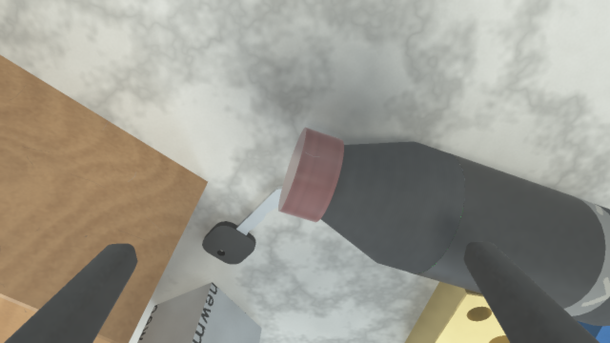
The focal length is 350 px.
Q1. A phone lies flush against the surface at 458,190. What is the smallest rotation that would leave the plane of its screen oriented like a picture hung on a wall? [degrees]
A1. 33 deg

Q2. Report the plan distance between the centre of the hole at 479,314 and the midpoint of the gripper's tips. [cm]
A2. 11.3 cm

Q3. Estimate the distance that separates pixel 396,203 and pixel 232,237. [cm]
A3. 8.9 cm

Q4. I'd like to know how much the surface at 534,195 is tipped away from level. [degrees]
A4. 78 deg

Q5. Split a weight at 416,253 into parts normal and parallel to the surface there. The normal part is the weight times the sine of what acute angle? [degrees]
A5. 85 deg

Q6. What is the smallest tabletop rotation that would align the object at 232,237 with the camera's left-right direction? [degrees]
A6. 50 deg

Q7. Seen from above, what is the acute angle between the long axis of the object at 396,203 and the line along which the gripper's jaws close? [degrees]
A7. 19 deg

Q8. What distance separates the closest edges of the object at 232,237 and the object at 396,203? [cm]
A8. 1.4 cm

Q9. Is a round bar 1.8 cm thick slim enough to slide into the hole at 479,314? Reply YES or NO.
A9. NO

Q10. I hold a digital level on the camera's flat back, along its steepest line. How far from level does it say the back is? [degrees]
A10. 33 deg

